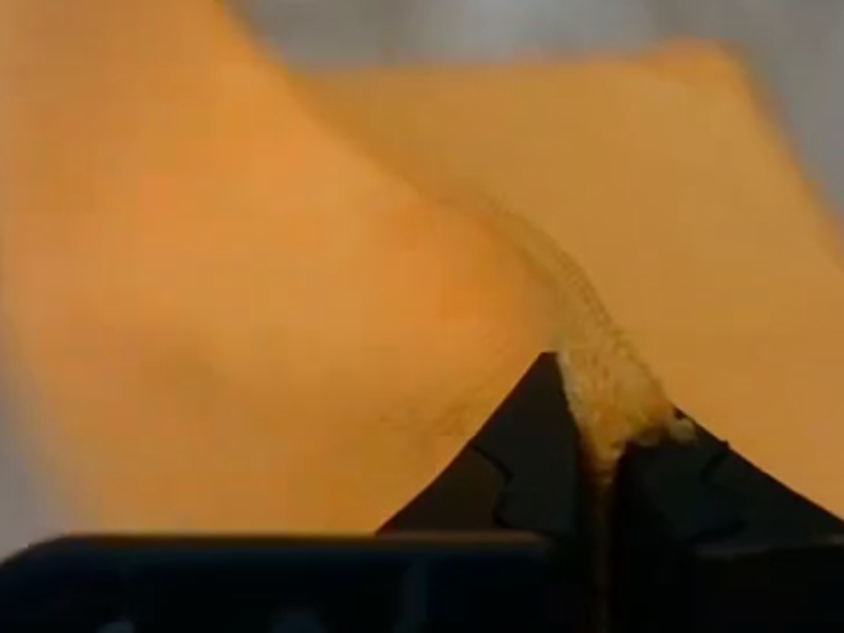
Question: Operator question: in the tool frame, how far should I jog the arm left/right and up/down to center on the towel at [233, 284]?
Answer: In gripper coordinates, pointing the fingers straight at the towel at [233, 284] calls for a shift of 94 millimetres to the left and 24 millimetres down.

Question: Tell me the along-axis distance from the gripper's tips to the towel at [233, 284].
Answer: Along where the gripper points, the separation between its tips and the towel at [233, 284] is 108 millimetres.

